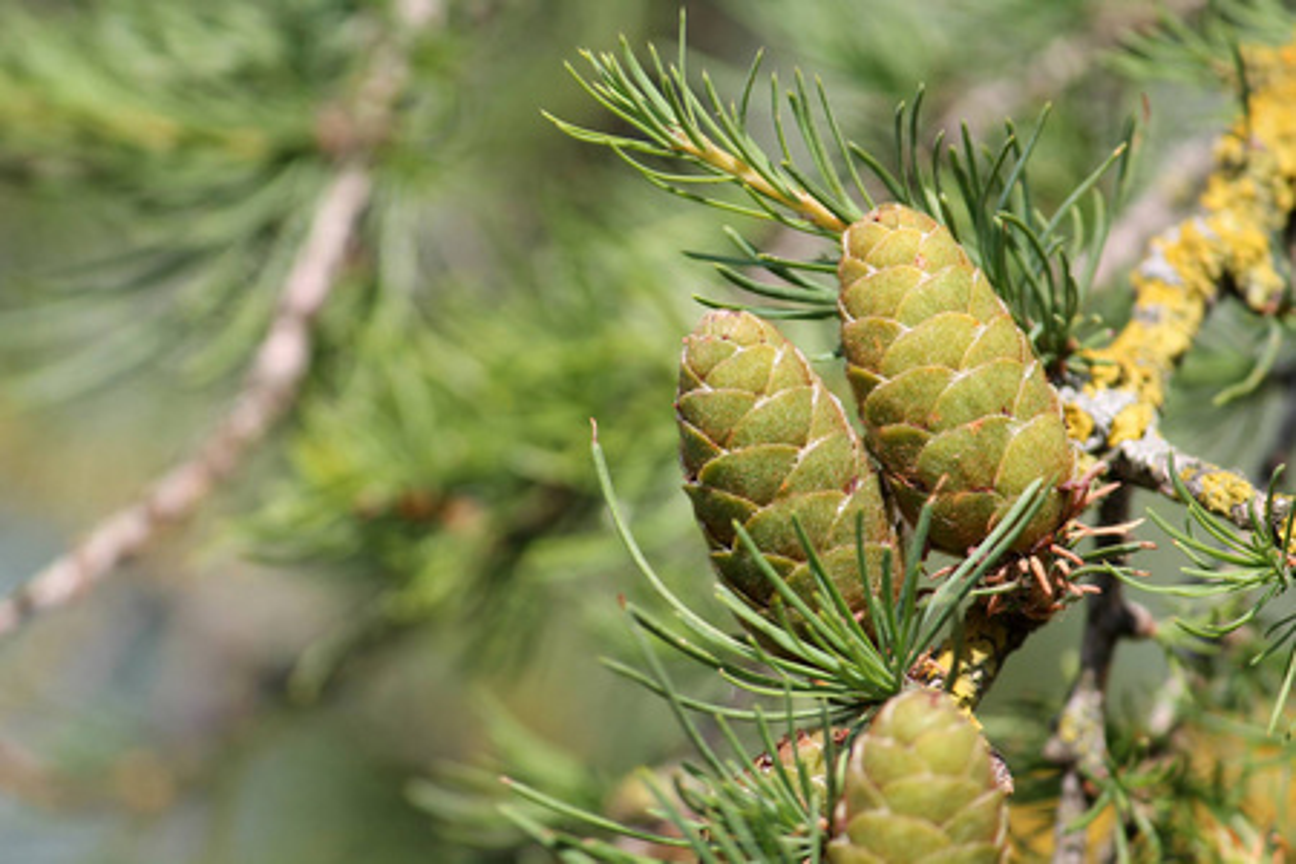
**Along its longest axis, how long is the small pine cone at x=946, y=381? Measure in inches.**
Around 1.3 inches

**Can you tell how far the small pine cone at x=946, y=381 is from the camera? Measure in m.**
Around 0.170 metres

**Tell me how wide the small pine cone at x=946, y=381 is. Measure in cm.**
Around 1.6 centimetres

